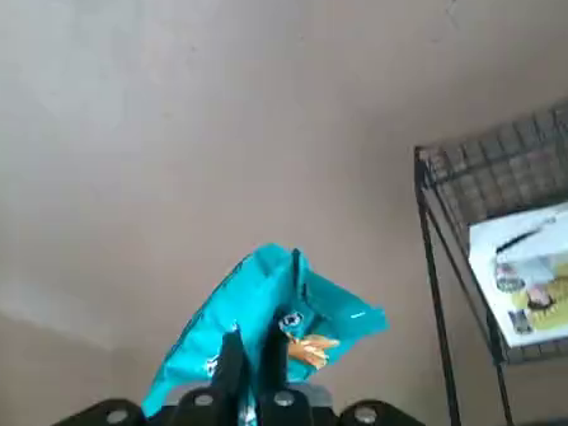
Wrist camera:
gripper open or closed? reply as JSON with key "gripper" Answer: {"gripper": "closed"}
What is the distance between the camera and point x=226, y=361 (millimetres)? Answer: The camera is 131 millimeters from point x=226, y=361.
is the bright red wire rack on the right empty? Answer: The wire rack on the right is black, not red, and it has a white printed item in it.
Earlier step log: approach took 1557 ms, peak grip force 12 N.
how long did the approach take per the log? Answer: 1557 ms
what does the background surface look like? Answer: plain, beige-grey
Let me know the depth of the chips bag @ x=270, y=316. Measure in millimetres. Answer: Around 148 millimeters.
